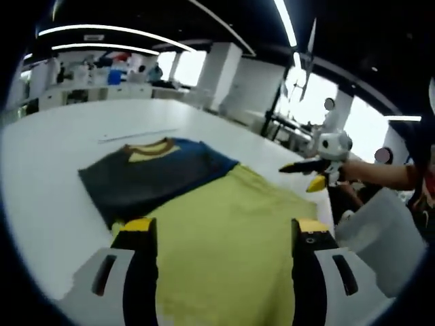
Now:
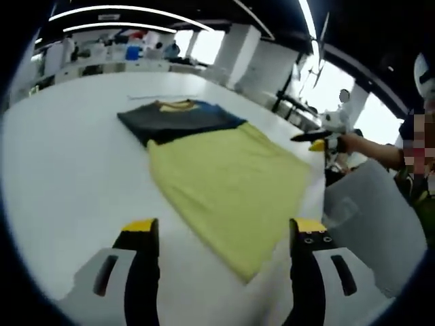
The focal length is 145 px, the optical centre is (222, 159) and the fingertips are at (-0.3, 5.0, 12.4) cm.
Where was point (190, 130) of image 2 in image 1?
[168, 195]
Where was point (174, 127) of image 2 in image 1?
[147, 195]
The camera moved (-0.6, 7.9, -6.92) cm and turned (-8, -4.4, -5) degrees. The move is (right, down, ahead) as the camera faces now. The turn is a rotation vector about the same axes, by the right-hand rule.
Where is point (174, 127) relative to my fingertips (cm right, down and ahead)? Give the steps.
Same point in image 1: (147, 195)
Lens distortion: too large to triangulate
Depth ≈ 27.3 cm
Right of the camera ≈ -9.7 cm
Down from the camera ≈ -6.4 cm
Offset = (right, down, depth) − fingertips = (-9.7, -6.4, 27.3) − (-0.3, 5.0, 12.4) = (-9.4, -11.4, 14.9) cm
Between the fingers? no
